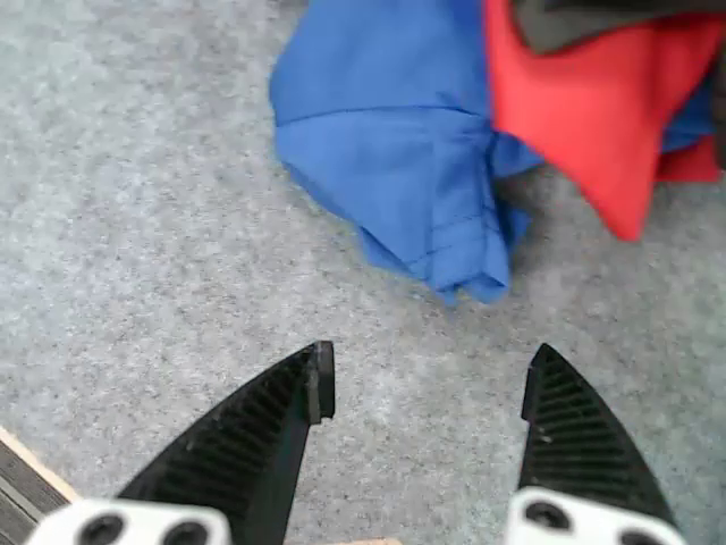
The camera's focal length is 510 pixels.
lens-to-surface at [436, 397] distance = 203 millimeters
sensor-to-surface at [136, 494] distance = 79 millimeters
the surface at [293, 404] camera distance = 108 millimeters
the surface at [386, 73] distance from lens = 137 millimeters
